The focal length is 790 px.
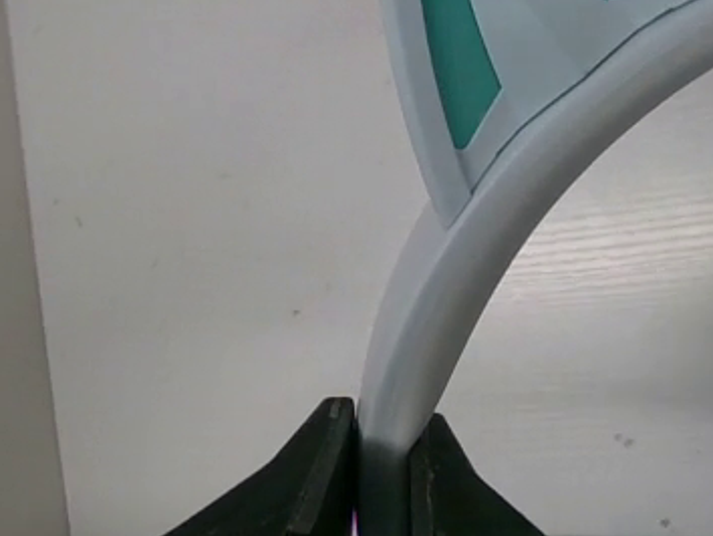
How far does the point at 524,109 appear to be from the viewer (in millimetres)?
113

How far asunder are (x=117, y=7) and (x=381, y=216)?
0.767 ft

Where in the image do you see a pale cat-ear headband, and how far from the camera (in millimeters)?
(508, 184), 113 millimeters

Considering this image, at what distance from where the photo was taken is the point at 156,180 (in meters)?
0.499

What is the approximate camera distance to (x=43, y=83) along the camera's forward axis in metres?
0.554

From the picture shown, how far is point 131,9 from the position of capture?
51.1 cm

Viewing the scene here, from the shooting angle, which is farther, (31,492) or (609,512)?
(31,492)

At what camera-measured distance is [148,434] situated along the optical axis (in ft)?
1.647

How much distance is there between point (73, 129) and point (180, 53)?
10.1 centimetres

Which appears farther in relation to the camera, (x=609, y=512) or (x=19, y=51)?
(x=19, y=51)

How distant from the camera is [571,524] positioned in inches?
14.12

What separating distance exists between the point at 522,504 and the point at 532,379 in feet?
0.202

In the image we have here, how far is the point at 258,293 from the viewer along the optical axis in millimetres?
457

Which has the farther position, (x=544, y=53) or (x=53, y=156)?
(x=53, y=156)

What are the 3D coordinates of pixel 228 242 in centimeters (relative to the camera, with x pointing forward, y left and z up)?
(46.9, 7.3, 1.4)

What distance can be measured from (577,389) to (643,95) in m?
0.269

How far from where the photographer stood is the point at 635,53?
108 millimetres

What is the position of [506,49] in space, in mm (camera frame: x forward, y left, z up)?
(112, -21, 30)
